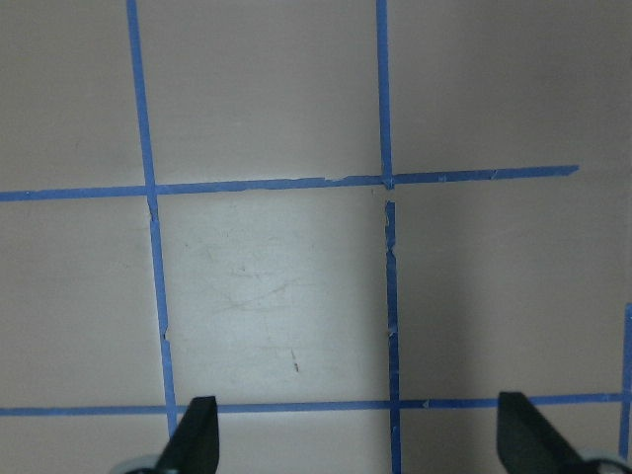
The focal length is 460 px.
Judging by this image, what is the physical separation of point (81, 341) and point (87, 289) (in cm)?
5.8

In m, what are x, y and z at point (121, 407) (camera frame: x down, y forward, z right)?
(0.185, 0.501, -0.216)

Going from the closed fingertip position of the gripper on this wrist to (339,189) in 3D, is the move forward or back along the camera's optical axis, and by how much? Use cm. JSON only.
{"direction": "forward", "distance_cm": 30.1}

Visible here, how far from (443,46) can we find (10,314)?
0.526 meters

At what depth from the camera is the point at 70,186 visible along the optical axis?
1.540ft

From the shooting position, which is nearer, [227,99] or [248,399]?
[227,99]

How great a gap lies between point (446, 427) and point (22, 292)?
47.6 cm

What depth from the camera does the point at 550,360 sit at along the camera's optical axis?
0.478 metres

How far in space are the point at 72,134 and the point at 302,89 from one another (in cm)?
23.7

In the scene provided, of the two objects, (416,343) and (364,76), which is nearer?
(364,76)

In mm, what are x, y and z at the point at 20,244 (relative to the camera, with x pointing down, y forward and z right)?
(6, 480, -313)

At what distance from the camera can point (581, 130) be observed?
0.446 metres

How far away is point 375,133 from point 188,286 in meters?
0.249

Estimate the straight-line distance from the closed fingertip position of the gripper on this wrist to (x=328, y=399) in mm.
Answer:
351

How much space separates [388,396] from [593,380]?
0.215 meters

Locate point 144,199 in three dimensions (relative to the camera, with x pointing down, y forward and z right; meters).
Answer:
(-0.040, 0.469, -0.178)

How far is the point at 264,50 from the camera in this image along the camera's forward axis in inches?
17.52

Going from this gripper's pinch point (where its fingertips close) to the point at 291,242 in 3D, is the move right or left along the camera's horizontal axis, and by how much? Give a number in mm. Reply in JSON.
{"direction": "left", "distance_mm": 40}

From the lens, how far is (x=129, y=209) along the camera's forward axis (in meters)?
0.471

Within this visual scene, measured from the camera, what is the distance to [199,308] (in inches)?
19.01

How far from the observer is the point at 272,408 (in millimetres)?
496

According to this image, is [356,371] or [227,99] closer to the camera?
[227,99]

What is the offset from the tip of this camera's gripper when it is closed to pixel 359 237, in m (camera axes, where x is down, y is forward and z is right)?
(-0.059, 0.307, 0.030)

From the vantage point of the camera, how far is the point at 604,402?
0.482 metres

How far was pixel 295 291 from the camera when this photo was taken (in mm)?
477
